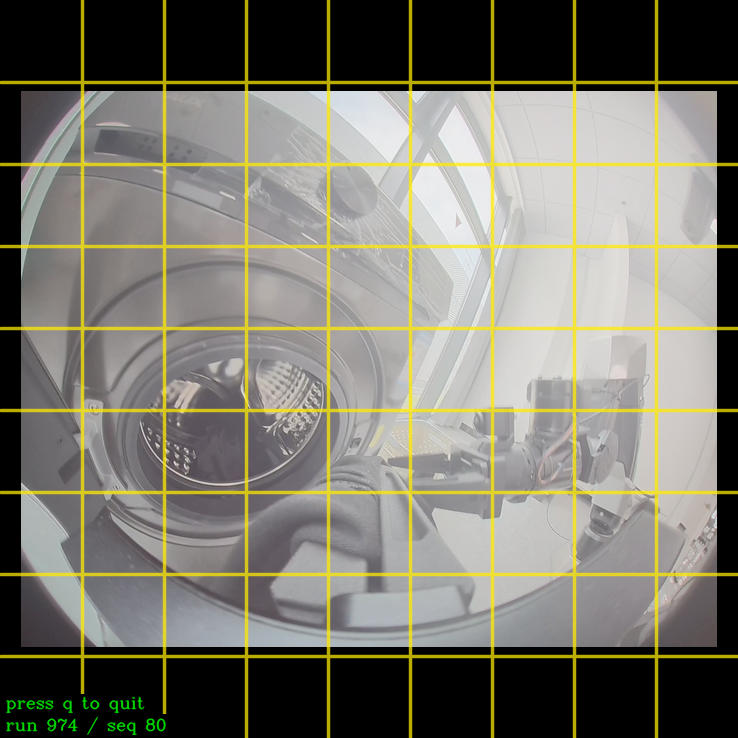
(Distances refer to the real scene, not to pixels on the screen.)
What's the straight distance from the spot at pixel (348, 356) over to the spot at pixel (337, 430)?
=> Around 13.5 centimeters
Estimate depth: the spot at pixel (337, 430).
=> Around 32.1 centimeters
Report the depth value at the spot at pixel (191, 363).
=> Around 13.8 centimeters
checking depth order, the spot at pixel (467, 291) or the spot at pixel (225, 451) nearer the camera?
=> The spot at pixel (225, 451)
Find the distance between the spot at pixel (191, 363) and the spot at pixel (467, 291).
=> Around 219.8 centimeters
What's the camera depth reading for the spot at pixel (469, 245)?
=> Around 150.4 centimeters
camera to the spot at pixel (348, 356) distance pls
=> Around 27.0 centimeters
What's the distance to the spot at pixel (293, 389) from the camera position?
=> Around 58.1 centimeters
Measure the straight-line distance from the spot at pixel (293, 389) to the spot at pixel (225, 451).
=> Around 27.8 centimeters
